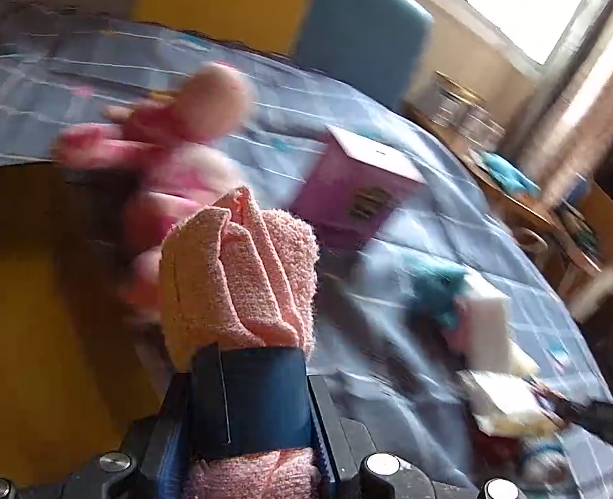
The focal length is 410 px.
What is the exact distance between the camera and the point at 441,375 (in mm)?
408

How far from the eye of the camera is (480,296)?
1.409ft

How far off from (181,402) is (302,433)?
32mm

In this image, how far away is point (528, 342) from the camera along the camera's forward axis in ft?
1.933

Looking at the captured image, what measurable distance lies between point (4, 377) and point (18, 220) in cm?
14.6

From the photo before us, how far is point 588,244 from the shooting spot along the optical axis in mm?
1604

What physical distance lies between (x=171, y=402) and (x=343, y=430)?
4.5cm

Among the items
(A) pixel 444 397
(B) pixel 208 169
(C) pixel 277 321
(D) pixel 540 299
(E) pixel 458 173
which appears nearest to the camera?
(C) pixel 277 321

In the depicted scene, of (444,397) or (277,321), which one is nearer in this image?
(277,321)

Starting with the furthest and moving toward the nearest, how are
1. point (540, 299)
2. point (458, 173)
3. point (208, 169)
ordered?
point (458, 173) > point (540, 299) > point (208, 169)

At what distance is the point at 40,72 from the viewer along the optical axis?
477mm

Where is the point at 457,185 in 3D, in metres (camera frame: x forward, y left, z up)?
(0.850, -0.336, 0.142)

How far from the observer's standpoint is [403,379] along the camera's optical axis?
0.371 m

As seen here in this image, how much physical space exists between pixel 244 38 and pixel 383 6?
0.407m

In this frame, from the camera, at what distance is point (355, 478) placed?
0.074m

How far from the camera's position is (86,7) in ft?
2.286

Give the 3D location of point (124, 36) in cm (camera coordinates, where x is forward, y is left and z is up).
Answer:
(62.3, 32.0, 40.4)

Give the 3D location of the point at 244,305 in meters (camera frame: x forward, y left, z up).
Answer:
(0.106, 0.016, -0.015)

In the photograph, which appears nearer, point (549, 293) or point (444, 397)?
point (444, 397)

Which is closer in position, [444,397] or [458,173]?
[444,397]

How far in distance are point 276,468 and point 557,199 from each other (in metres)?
2.006

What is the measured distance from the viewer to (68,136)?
0.811 ft

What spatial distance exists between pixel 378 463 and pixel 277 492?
2.5cm
